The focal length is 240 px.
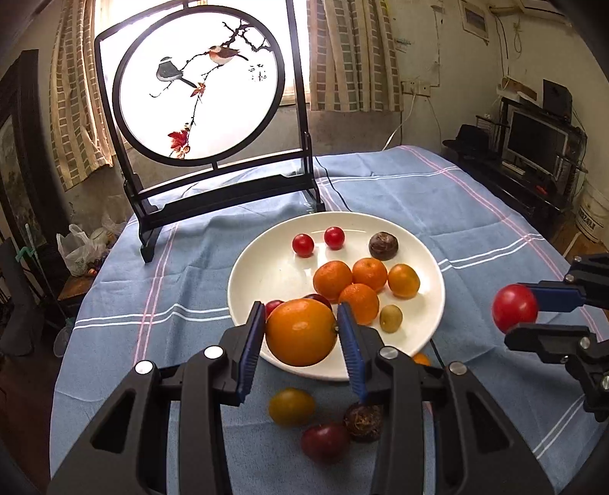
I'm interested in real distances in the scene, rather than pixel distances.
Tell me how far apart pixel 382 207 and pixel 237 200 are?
27.7 centimetres

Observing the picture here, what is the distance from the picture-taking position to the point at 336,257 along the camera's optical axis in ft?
1.069

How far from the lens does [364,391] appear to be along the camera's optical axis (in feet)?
0.212

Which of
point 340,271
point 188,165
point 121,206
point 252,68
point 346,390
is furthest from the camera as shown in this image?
point 121,206

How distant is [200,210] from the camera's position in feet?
1.378

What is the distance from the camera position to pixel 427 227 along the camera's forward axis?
1.225ft

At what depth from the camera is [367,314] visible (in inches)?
8.69

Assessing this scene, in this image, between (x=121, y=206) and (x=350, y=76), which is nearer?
(x=350, y=76)

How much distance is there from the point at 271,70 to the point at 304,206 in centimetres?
26.9

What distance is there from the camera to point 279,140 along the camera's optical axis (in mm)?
1029

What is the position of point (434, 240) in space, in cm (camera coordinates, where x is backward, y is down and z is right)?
(-34.7, -1.2, 21.4)

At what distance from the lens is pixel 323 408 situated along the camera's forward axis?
0.178m

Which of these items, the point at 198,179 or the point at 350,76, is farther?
the point at 350,76

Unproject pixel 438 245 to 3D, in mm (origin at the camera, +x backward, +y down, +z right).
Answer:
(-335, -4, 216)

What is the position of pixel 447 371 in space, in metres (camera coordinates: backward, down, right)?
(-0.062, 0.042, 0.049)

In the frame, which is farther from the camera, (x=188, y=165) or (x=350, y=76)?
(x=350, y=76)

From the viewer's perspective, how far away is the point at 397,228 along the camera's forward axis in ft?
1.051

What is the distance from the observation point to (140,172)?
940 mm

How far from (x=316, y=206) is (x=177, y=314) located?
11.31 inches

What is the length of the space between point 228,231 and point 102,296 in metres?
0.265

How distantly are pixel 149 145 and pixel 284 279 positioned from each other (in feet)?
1.054

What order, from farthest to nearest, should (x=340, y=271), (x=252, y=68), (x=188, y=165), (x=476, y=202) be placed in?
(x=476, y=202) > (x=188, y=165) > (x=252, y=68) > (x=340, y=271)

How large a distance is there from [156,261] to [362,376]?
15.92 inches
